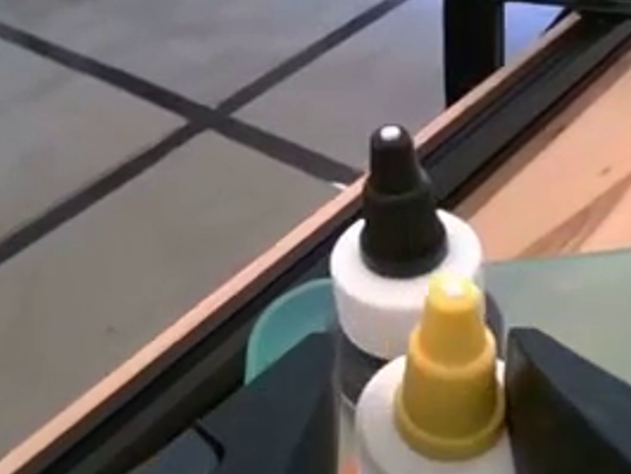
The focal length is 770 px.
Measured end to end, the yellow cap located at [441, 444] is approximately 0.024 metres.
Between the yellow cap located at [441, 444] and the black-capped bottle located at [391, 229], the one lying at greater depth is the black-capped bottle.
The yellow cap located at [441, 444] is approximately 0.012 metres in width.
Between the black-capped bottle located at [391, 229] and the yellow cap located at [441, 444], the distance is 0.036 metres.
